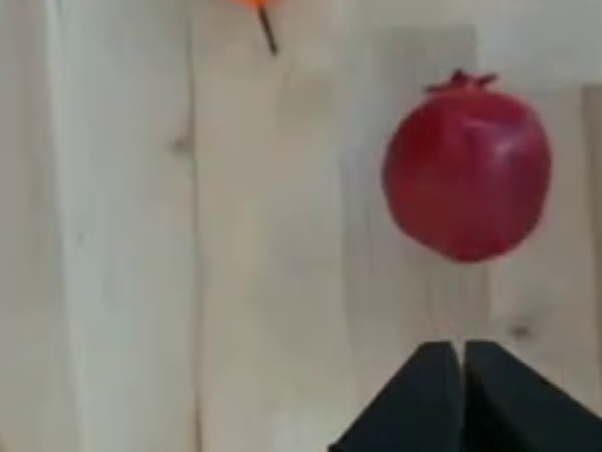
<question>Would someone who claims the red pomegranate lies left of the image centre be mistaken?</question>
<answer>yes</answer>
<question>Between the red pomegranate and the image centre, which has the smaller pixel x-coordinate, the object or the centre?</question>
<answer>the centre</answer>
